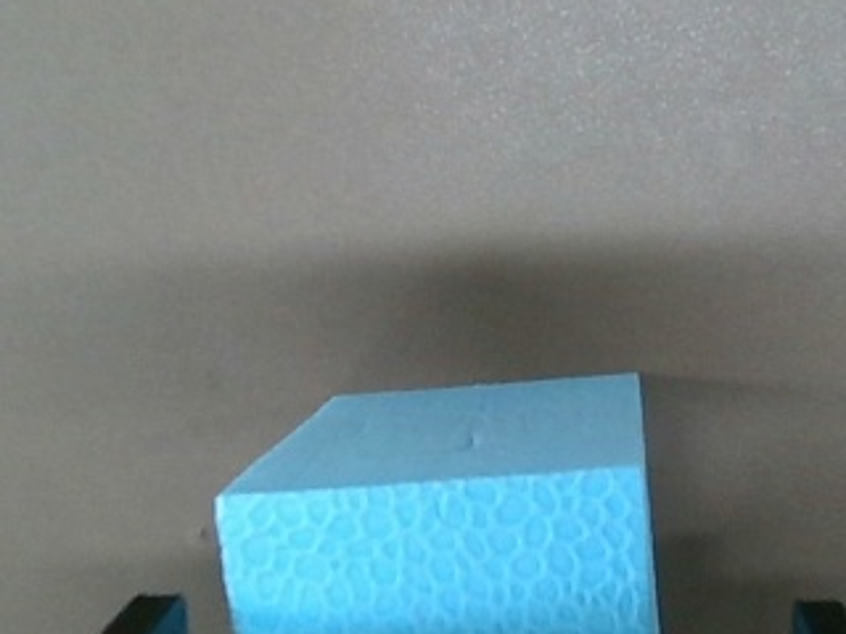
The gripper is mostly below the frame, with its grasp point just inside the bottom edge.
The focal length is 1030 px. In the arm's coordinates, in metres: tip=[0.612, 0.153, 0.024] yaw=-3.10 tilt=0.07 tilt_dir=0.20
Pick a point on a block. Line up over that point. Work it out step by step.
Block: at (458, 632)
Going straight down, the gripper lands at: (493, 620)
Error right in the image ≈ 0.001 m
Error up in the image ≈ 0.015 m
Image right, in the arm's axes = (cos(yaw), sin(yaw)) = (cos(-3.10), sin(-3.10)) = (-0.999, -0.042)
Image up, in the arm's axes = (-sin(yaw), cos(yaw)) = (0.042, -0.999)
Move = error right × image right + error up × image up = 0.001 × (-0.999, -0.042) + 0.015 × (0.042, -0.999) = (0.000, -0.015) m
Goal = tip + move = (0.612, 0.153) + (0.000, -0.015) = (0.612, 0.138) m
Distance to move = √(0.000² + (-0.015)²) = 0.015 m
Lined up already (within 0.02 m)? 0.015 < 0.02, so yes
